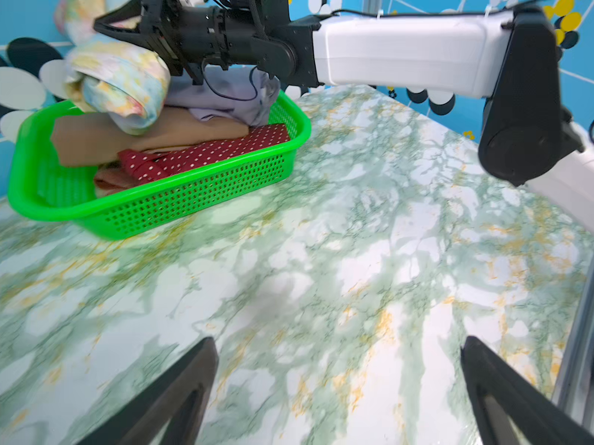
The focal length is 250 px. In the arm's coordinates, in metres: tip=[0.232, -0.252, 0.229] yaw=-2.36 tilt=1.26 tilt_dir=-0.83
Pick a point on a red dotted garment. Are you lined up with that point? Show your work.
Red dotted garment: pixel (204, 154)
Where the gripper would land, going straight down: (312, 428)
Offset right in the picture ≈ -0.185 m
Offset up in the picture ≈ 0.295 m
Picture right, in the arm's axes = (cos(yaw), sin(yaw)) = (cos(-2.36), sin(-2.36)) = (-0.710, -0.704)
Picture up, in the arm's axes = (-sin(yaw), cos(yaw)) = (0.704, -0.710)
Move = offset right × picture right + offset up × picture up = -0.185 × (-0.710, -0.704) + 0.295 × (0.704, -0.710) = (0.339, -0.079) m
Goal = tip + move = (0.232, -0.252) + (0.339, -0.079) = (0.571, -0.331) m
Length of the move = √(0.339² + (-0.079)²) = 0.348 m
Lined up (within 0.02 m)? 0.348 ≥ 0.02, so no
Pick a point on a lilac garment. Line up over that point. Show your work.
Lilac garment: pixel (232, 97)
Where the gripper would land, going straight down: (312, 428)
Offset right in the picture ≈ -0.158 m
Offset up in the picture ≈ 0.380 m
Picture right, in the arm's axes = (cos(yaw), sin(yaw)) = (cos(-2.36), sin(-2.36)) = (-0.710, -0.704)
Picture up, in the arm's axes = (-sin(yaw), cos(yaw)) = (0.704, -0.710)
Move = offset right × picture right + offset up × picture up = -0.158 × (-0.710, -0.704) + 0.380 × (0.704, -0.710) = (0.380, -0.159) m
Goal = tip + move = (0.232, -0.252) + (0.380, -0.159) = (0.612, -0.411) m
Length of the move = √(0.380² + (-0.159)²) = 0.412 m
Lined up to begin with (within 0.02 m)? 0.412 ≥ 0.02, so no
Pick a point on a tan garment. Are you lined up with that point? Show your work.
Tan garment: pixel (92, 138)
Where the gripper would land, going straight down: (312, 428)
Offset right in the picture ≈ -0.311 m
Offset up in the picture ≈ 0.266 m
Picture right, in the arm's axes = (cos(yaw), sin(yaw)) = (cos(-2.36), sin(-2.36)) = (-0.710, -0.704)
Picture up, in the arm's axes = (-sin(yaw), cos(yaw)) = (0.704, -0.710)
Move = offset right × picture right + offset up × picture up = -0.311 × (-0.710, -0.704) + 0.266 × (0.704, -0.710) = (0.408, 0.030) m
Goal = tip + move = (0.232, -0.252) + (0.408, 0.030) = (0.640, -0.222) m
Length of the move = √(0.408² + 0.030²) = 0.409 m
Lined up (within 0.02 m)? 0.409 ≥ 0.02, so no
